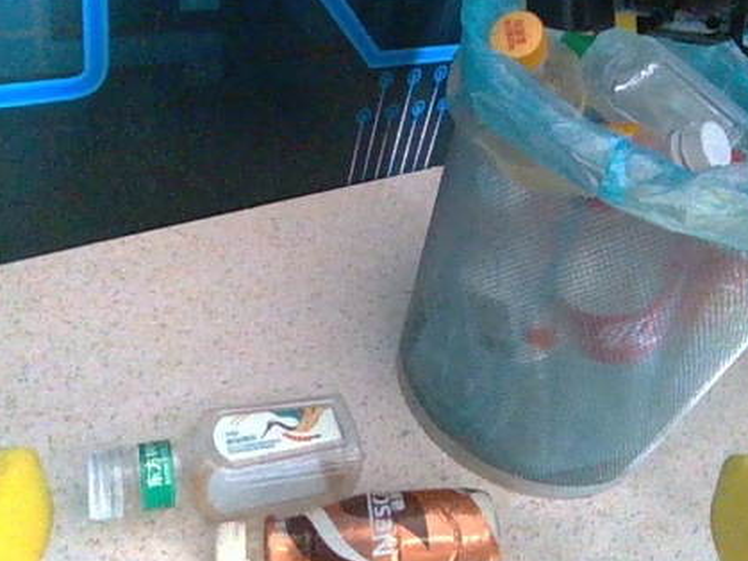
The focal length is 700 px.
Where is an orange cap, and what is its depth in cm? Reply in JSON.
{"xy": [516, 34], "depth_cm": 37.9}
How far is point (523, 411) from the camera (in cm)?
45.4
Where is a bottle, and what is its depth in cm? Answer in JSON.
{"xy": [279, 458], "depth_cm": 41.5}
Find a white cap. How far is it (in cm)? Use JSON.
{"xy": [231, 531], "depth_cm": 40.0}
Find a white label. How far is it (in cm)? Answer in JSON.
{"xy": [254, 433], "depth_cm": 42.1}
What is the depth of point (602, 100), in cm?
46.1
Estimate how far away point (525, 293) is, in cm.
40.7
